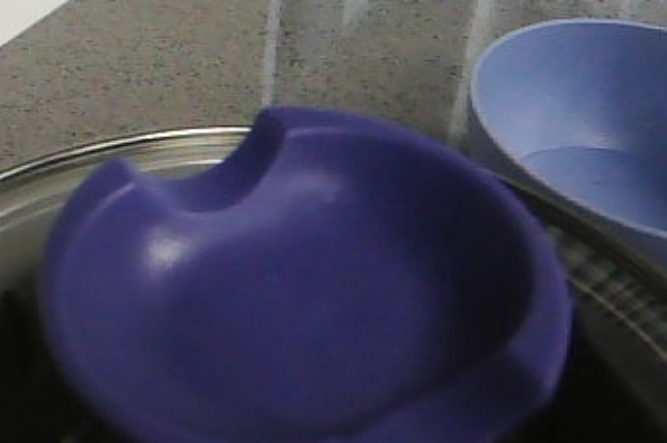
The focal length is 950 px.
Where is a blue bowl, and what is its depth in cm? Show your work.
Pixel: (320, 318)
Edge pixels: (46, 251), (561, 360)
Size in pixels = sqrt((561 - 46)^2 + (360 - 251)^2) = 526 px
True size: about 5.9 cm
Distance = focal length * true size / size in pixels = 950 * 5.9 / 526 = 10.7 cm
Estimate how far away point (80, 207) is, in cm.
11.8
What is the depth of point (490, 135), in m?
0.370
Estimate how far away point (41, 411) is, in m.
0.130
